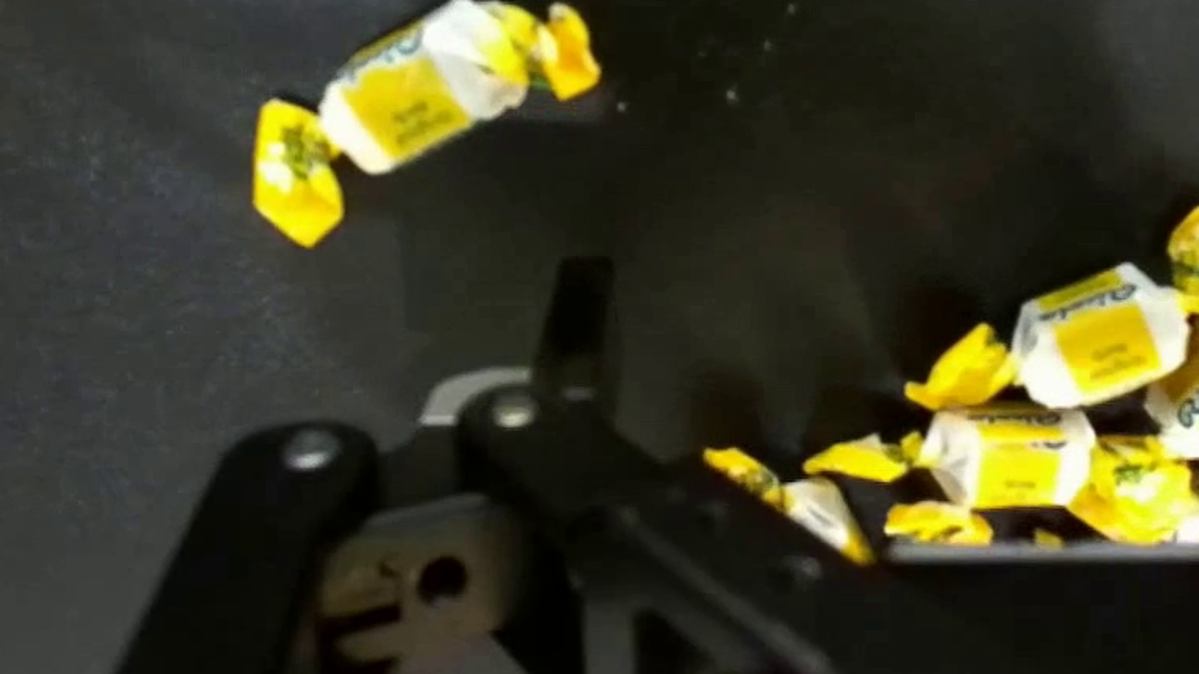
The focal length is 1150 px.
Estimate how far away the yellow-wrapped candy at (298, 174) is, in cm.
15.8
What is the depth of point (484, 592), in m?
0.12
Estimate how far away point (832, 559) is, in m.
0.09
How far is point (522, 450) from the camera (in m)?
0.11
